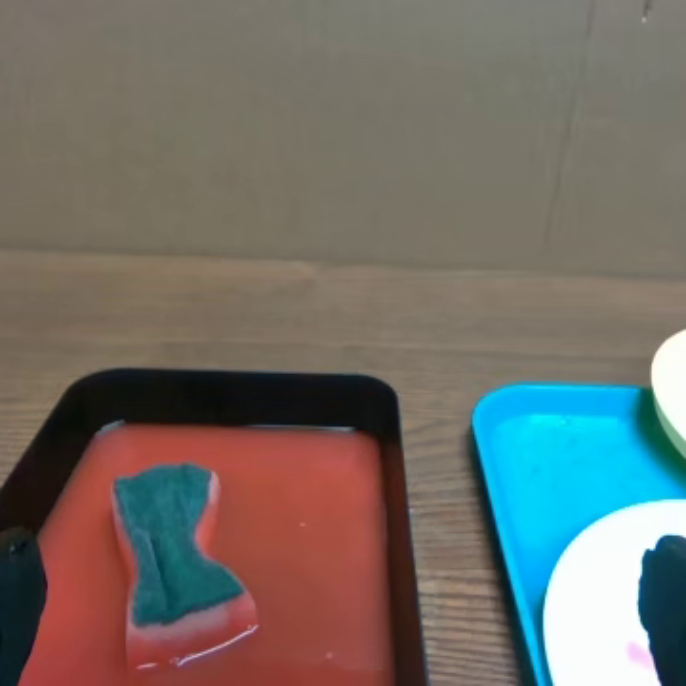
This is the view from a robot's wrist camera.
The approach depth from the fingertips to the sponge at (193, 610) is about 10.0cm.
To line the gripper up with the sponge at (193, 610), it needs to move 5.9cm left.
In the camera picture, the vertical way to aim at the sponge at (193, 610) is down.
